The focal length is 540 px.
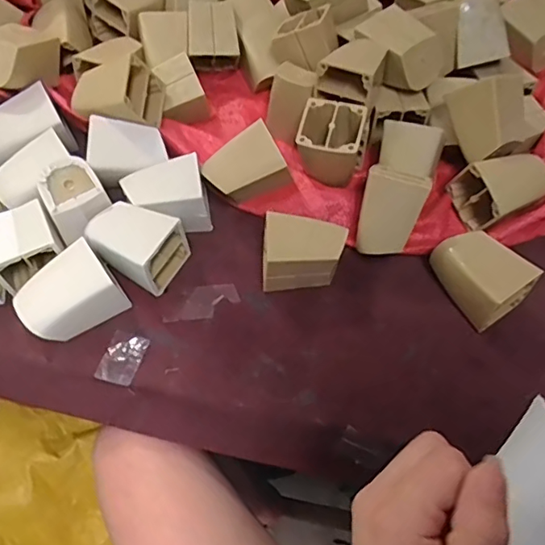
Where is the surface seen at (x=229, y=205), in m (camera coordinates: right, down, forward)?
(-0.043, -0.068, 0.540)

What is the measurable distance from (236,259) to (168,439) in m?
0.178

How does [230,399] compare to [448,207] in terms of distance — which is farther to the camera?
[448,207]

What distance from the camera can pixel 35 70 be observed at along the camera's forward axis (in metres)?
0.545

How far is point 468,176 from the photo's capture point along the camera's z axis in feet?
1.651

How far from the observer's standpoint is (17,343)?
0.463m

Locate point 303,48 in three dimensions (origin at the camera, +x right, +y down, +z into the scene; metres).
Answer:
(0.032, -0.230, 0.553)

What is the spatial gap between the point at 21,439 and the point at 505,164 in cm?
88.8

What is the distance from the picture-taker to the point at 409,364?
47.6 centimetres

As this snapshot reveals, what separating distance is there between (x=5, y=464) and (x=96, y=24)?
0.743 m

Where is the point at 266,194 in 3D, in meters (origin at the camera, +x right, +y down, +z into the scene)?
(-0.006, -0.076, 0.529)

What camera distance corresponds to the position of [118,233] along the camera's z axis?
47.4cm

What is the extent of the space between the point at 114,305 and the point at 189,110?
0.228m

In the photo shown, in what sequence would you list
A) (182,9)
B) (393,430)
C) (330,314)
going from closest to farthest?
(393,430) → (330,314) → (182,9)

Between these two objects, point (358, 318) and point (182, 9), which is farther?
point (182, 9)

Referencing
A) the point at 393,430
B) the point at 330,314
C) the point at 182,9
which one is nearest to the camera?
the point at 393,430

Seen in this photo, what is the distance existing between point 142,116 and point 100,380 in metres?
0.251

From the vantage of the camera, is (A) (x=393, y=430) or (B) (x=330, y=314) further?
(B) (x=330, y=314)

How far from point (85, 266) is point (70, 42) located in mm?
271

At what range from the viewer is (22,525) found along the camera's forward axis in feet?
3.074

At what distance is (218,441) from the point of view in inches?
18.72

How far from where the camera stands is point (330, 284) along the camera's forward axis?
50.3 centimetres

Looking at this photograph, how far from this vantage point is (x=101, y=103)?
1.676ft
